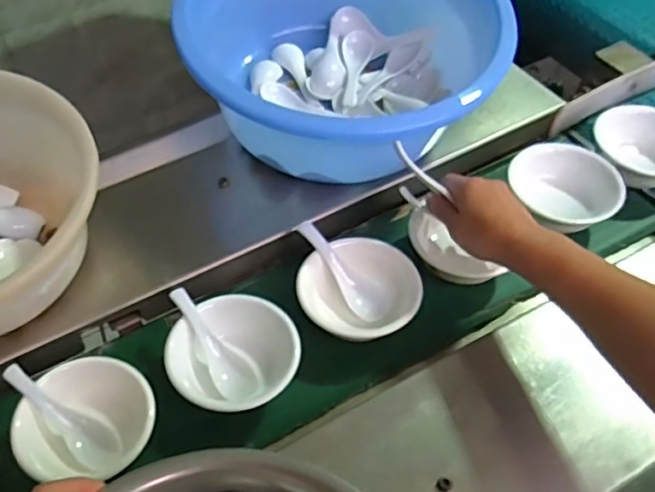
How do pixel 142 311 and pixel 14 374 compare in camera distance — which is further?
pixel 142 311

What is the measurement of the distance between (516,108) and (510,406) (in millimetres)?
355

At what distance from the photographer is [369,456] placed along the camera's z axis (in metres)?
0.463

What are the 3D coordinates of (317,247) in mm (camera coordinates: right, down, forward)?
(-11, 4, 570)

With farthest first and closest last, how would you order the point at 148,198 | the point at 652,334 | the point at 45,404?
the point at 148,198 > the point at 45,404 > the point at 652,334

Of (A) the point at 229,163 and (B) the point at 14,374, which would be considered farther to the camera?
(A) the point at 229,163

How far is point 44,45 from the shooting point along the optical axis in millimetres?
2422

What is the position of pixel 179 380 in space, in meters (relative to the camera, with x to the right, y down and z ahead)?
(-0.128, 0.116, 0.485)

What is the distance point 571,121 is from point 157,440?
60.6 centimetres

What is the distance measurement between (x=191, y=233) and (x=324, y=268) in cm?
19.0

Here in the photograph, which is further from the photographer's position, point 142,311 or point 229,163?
point 229,163

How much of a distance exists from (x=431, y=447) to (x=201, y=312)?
0.230 meters

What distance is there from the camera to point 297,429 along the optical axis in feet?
1.603

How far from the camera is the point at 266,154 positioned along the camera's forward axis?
24.87 inches

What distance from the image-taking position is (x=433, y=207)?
568 mm

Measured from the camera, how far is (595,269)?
42.8 centimetres

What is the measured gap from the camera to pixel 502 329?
20.48 inches

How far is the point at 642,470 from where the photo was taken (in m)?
0.438

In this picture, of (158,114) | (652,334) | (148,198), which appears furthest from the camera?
(158,114)

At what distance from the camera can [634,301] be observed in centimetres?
39.7

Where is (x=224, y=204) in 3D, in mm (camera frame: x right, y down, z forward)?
(-118, -44, 665)

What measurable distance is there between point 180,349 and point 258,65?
1.208ft

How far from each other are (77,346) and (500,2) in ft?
1.724
